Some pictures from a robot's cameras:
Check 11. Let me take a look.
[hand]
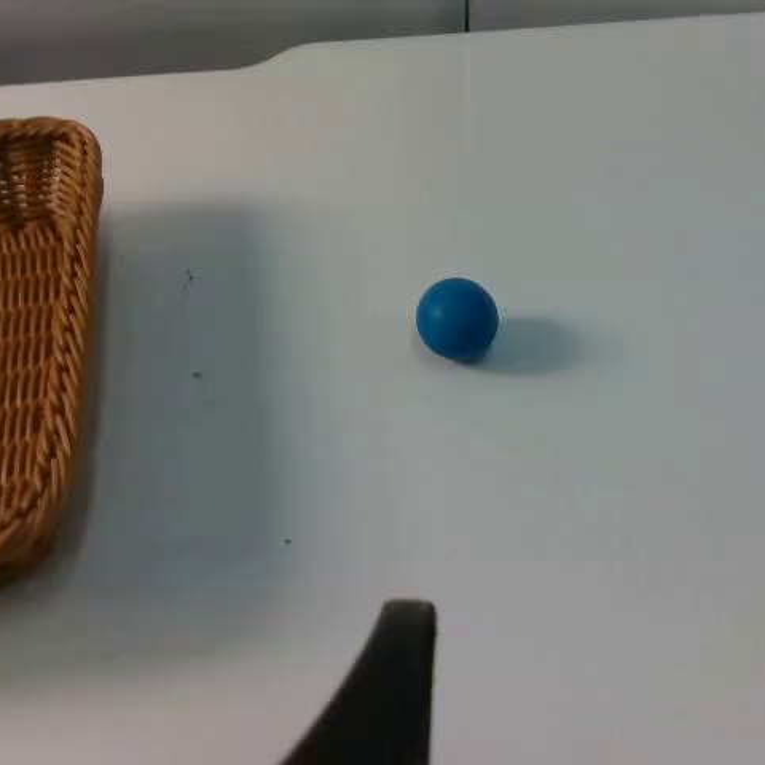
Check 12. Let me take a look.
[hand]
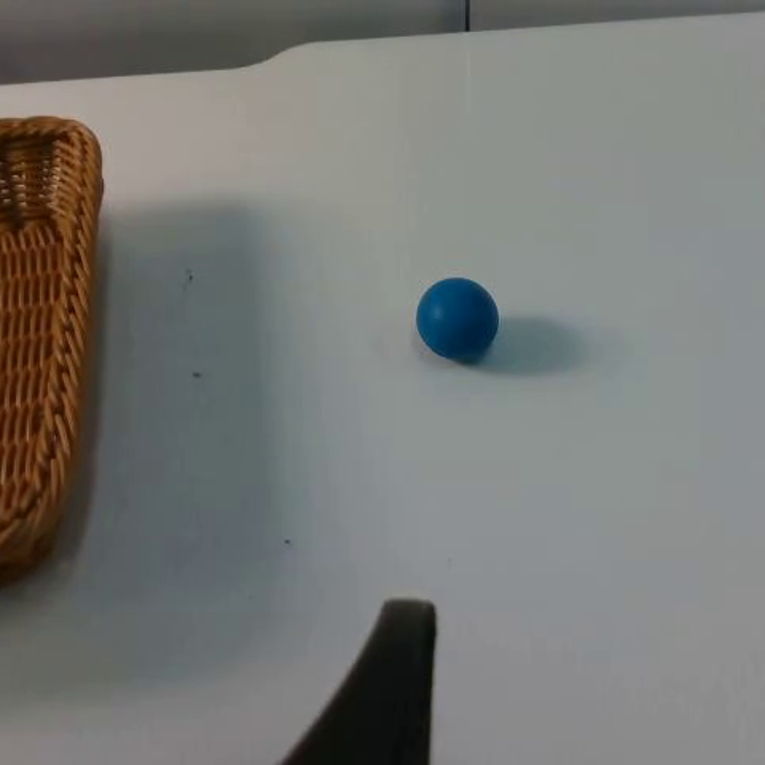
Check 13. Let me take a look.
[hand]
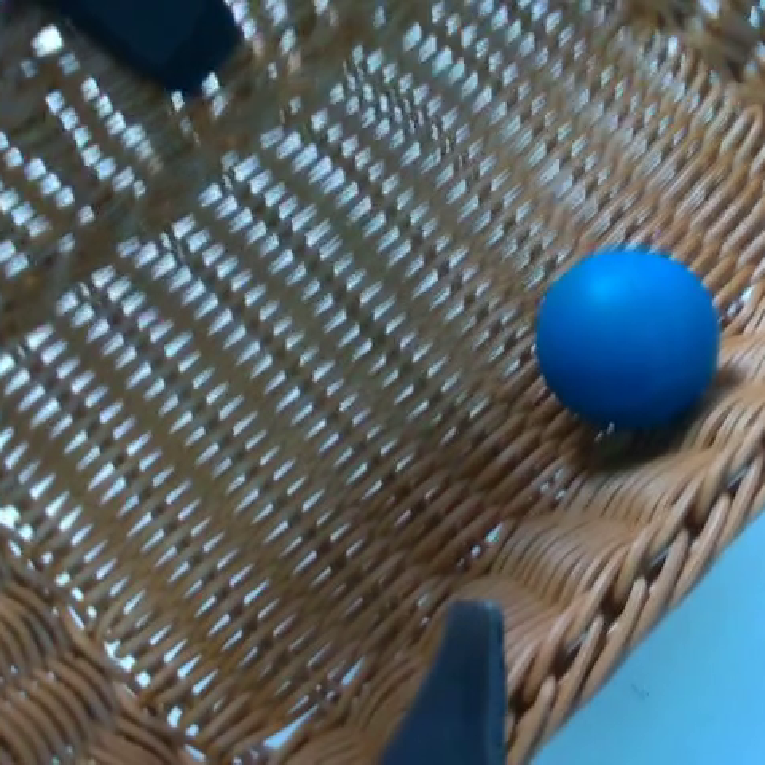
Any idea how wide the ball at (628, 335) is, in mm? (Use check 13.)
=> 46 millimeters
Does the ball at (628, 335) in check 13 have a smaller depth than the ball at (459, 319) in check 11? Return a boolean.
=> true
